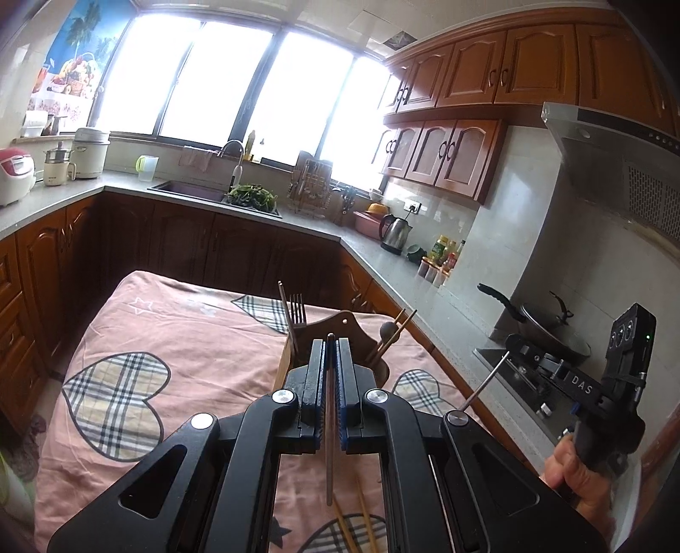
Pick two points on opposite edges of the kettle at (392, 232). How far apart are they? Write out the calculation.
True span ≈ 19.2 cm
Edge pixels: (379, 227), (406, 239)
Apparent span = √((406 - 379)² + (239 - 227)²) = 30 px
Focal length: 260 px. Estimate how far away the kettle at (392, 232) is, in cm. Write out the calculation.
Depth = focal length · true span / apparent span = 260 · 19.2 / 30 = 166.4 cm
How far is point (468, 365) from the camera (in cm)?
59.7
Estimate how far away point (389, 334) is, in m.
0.383
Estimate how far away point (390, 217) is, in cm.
160.2
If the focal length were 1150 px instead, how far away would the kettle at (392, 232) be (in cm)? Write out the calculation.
Depth = focal length · true span / apparent span = 1150 · 19.2 / 30 = 736.0 cm
